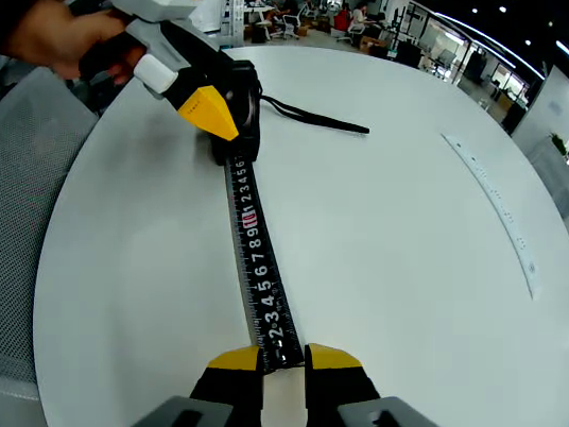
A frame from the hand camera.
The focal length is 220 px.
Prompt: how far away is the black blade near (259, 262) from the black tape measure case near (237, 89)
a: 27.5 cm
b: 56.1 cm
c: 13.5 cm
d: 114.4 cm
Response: c: 13.5 cm

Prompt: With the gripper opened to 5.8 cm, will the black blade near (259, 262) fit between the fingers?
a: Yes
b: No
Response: a: Yes

